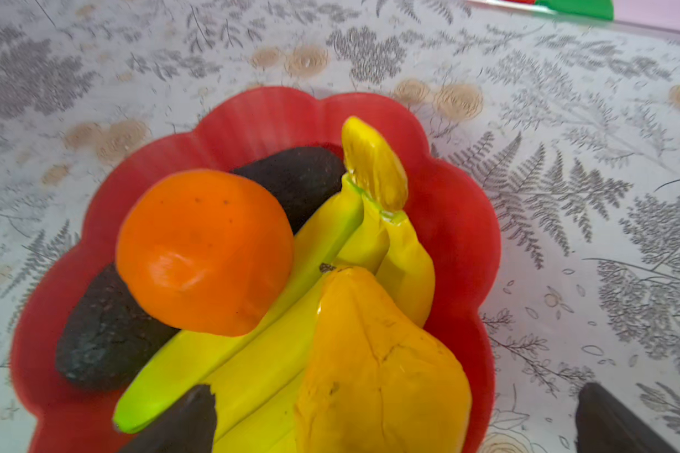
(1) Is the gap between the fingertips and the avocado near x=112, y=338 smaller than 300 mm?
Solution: yep
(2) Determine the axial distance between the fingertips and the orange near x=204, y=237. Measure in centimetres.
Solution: about 6.8 cm
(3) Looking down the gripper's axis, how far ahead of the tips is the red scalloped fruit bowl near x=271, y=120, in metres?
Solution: about 0.194 m
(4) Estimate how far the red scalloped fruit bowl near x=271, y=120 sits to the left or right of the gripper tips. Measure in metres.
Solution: 0.084 m to the left
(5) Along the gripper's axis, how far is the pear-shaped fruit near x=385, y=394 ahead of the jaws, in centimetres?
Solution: about 2.4 cm
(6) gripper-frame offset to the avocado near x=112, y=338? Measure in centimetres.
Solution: 13.6 cm to the left / 5.3 cm down / 7.2 cm forward
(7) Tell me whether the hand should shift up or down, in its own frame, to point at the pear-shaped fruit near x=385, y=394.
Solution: down
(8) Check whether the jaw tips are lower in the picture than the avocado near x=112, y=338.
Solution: yep
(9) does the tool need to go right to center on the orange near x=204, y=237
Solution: nope
